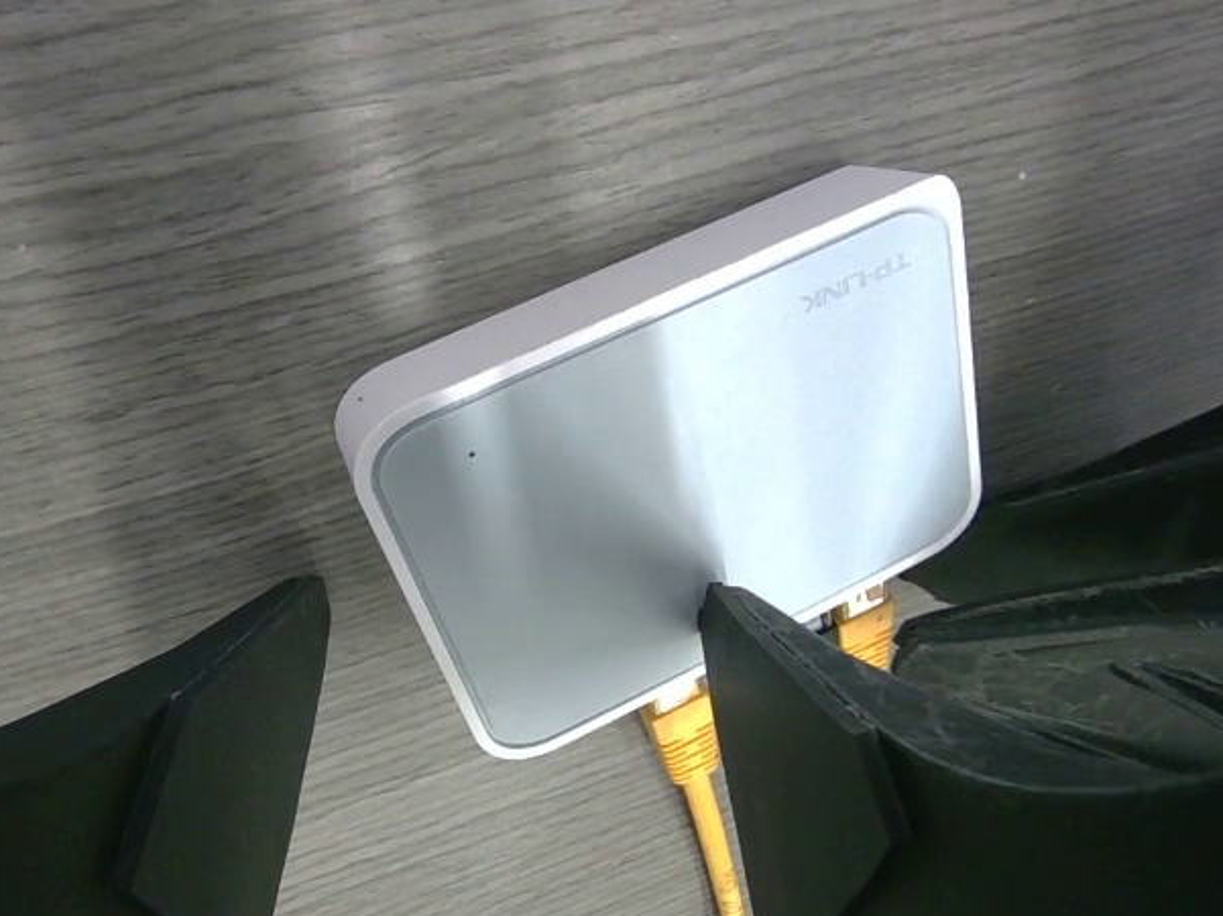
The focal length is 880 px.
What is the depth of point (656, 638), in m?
0.151
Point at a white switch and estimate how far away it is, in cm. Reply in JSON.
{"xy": [682, 469], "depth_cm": 13.9}
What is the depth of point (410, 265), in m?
0.135
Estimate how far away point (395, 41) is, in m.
0.123
